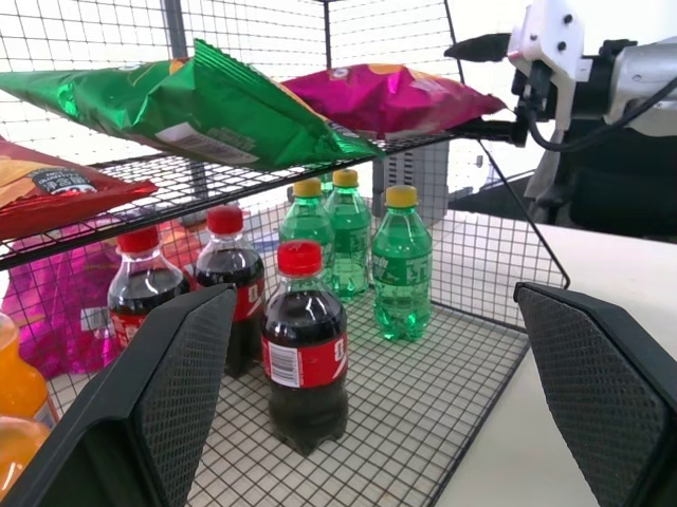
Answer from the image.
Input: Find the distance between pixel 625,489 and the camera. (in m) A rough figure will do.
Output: 0.06 m.
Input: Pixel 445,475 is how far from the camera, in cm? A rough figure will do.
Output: 28 cm.
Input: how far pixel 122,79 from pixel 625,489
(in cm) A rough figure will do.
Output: 23 cm.
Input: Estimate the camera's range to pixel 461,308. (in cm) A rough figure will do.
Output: 49 cm.
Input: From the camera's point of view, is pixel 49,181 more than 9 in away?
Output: No.
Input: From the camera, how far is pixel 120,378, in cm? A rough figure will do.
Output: 6 cm.
